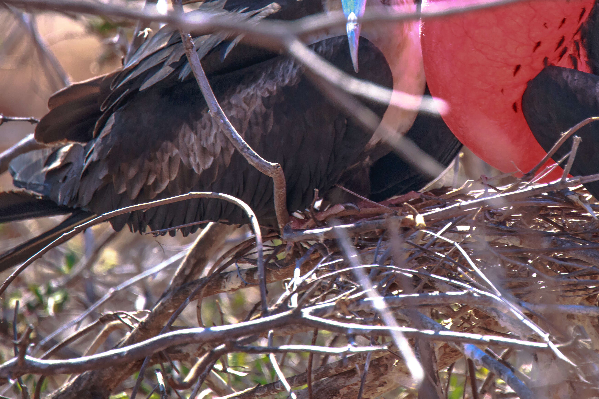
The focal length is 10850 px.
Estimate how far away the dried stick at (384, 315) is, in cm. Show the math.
Edge pixels: (338, 230), (421, 381)
Physical size ≈ 11.1 cm
Apparent size = √((421 − 338)² + (381 − 230)²) = 172 px
Depth = focal length × physical size / apparent size = 10850 × 11.1 / 172 = 700.2 cm
